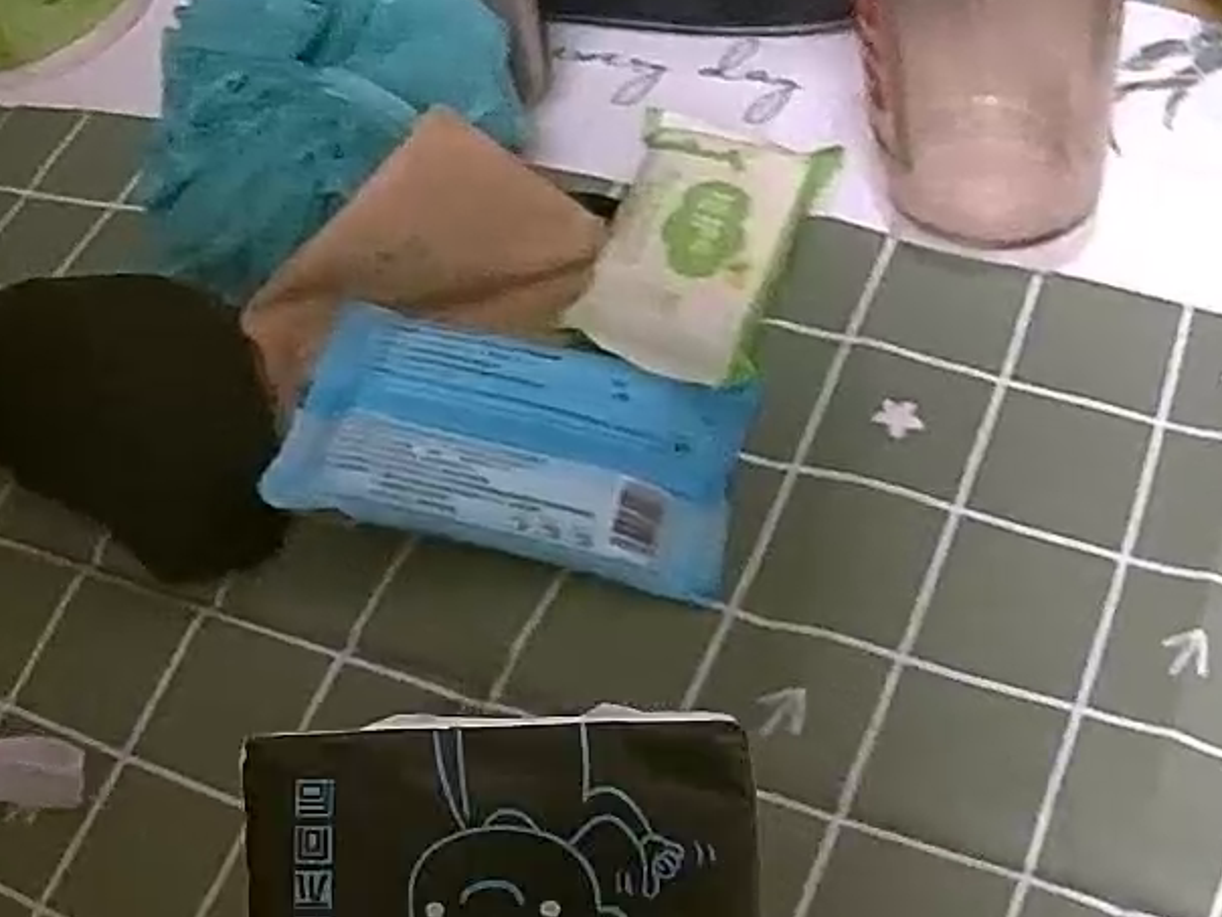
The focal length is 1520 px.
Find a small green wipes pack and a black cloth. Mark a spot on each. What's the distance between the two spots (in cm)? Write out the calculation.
Small green wipes pack: at (705, 235), depth ≈ 42.6 cm
Black cloth: at (124, 415), depth ≈ 41.0 cm
Gap in the image plane ≈ 17.2 cm
Depth gap = 42.6 - 41.0 = 1.6 cm
Total distance = sqrt(gap in the image plane^2 + depth gap^2) = sqrt(17.2^2 + 1.6^2) = 17.3 cm
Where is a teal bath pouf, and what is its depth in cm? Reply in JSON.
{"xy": [326, 71], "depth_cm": 40.5}
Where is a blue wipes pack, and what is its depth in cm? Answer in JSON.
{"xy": [508, 454], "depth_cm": 40.2}
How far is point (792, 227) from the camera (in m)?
0.434
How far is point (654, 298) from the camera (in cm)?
41.8
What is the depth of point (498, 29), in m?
0.413
